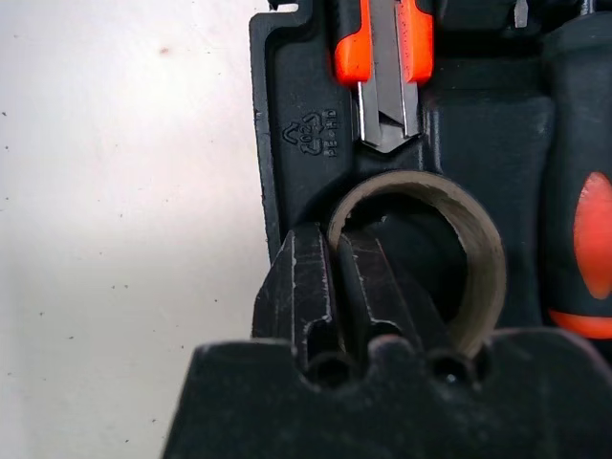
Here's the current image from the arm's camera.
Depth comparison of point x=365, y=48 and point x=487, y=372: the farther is point x=365, y=48.
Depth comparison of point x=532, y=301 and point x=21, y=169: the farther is point x=21, y=169.
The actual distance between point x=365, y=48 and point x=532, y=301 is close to 86 mm.
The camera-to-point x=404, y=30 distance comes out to 111 mm.
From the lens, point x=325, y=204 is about 111 mm away.
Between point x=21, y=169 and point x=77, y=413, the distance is 85 mm.
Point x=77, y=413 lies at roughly 128 mm from the camera.
